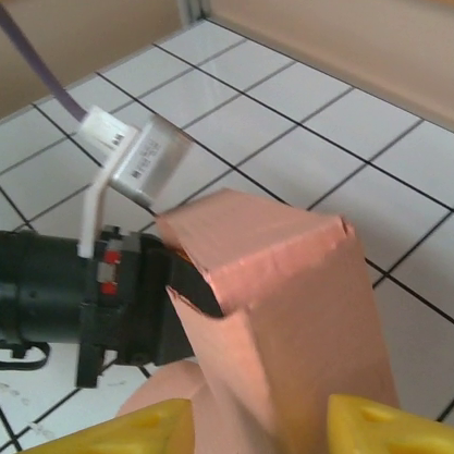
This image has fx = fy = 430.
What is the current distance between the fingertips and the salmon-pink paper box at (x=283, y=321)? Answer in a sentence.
Right now, the salmon-pink paper box at (x=283, y=321) is 23 mm from the gripper tips.
